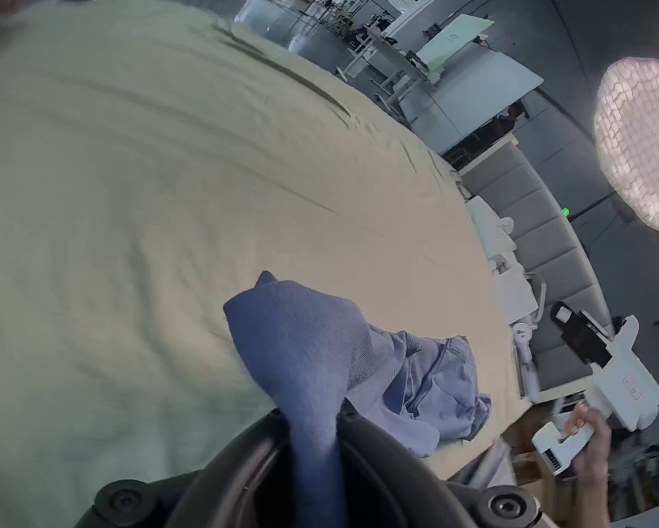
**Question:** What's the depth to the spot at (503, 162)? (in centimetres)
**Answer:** 107.9 cm.

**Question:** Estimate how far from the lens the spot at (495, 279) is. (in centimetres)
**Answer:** 77.8 cm.

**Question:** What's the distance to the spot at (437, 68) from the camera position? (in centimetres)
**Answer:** 288.5 cm.

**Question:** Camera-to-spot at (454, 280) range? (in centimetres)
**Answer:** 55.0 cm.

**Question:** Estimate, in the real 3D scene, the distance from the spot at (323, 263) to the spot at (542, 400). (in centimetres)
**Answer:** 103.3 cm.

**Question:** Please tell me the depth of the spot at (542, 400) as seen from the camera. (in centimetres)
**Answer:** 69.0 cm.

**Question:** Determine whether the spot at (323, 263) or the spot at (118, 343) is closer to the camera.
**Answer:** The spot at (118, 343).

